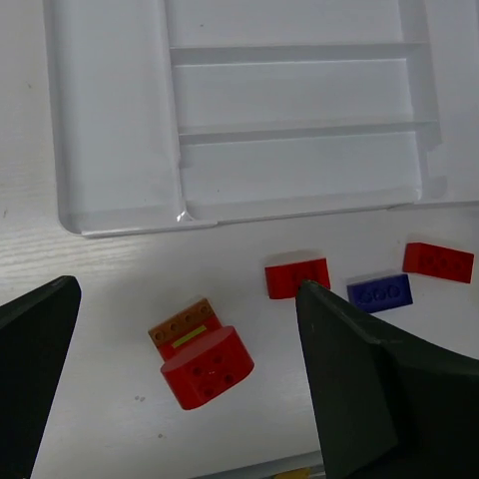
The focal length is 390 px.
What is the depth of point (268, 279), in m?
0.383
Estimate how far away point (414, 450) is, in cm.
6.8
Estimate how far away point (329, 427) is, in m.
0.109
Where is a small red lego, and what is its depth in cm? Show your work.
Position in the image: (206, 356)
Endpoints: (163, 374), (236, 332)
Span in pixels = sqrt((236 - 163)^2 + (374 - 332)^2) = 84 px
Physical span ≈ 5.9 cm
Distance = focal length * physical span / span in pixels = 390 * 5.9 / 84 = 27.4 cm
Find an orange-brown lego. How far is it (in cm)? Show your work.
Position in the image: (171, 329)
Endpoints: (153, 340), (211, 306)
Span in pixels = sqrt((211 - 153)^2 + (340 - 306)^2) = 67 px
Physical span ≈ 6.2 cm
Distance = focal length * physical span / span in pixels = 390 * 6.2 / 67 = 36.1 cm
